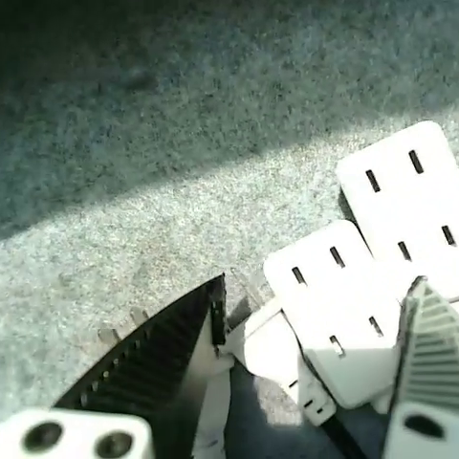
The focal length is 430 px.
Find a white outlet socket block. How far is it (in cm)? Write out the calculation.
Location: (333, 292)
Opposite edges: (306, 236), (383, 390)
Apparent size = sqrt((383 - 306)**2 + (390 - 236)**2) = 172 px
Actual size ~ 4.8 cm
Depth = focal length * actual size / apparent size = 430 * 4.8 / 172 = 12.0 cm
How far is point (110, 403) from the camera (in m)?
0.081
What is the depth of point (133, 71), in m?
0.142
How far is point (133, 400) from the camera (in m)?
0.083
